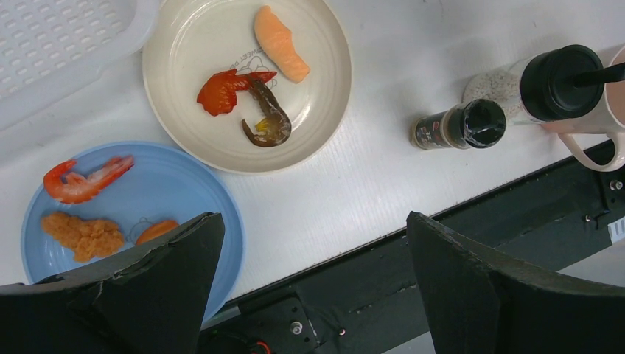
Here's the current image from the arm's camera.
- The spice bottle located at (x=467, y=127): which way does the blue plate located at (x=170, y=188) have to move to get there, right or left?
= right
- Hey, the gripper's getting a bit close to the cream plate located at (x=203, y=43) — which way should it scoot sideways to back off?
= right
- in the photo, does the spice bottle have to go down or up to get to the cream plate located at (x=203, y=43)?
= up
